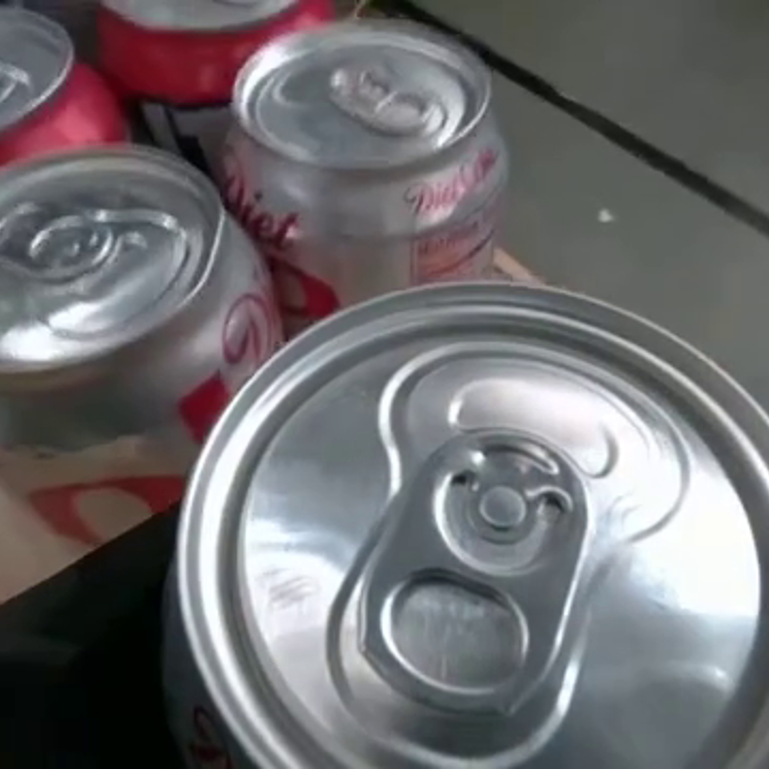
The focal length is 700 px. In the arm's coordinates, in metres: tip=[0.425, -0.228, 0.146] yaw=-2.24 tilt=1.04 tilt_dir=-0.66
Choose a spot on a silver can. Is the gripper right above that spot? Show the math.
Silver can: pixel (503, 532)
Where the gripper would land: (470, 502)
Error right in the picture ≈ -0.002 m
Error up in the picture ≈ -0.025 m
Picture right, in the arm's axes = (cos(yaw), sin(yaw)) = (cos(-2.24), sin(-2.24)) = (-0.620, -0.784)
Picture up, in the arm's axes = (-sin(yaw), cos(yaw)) = (0.784, -0.620)
Move = error right × picture right + error up × picture up = -0.002 × (-0.620, -0.784) + (-0.025) × (0.784, -0.620) = (-0.018, 0.017) m
Goal = tip + move = (0.425, -0.228) + (-0.018, 0.017) = (0.407, -0.211) m
Distance to move = √((-0.018)² + 0.017²) = 0.025 m
Lined up (within 0.02 m)? 0.025 ≥ 0.02, so no
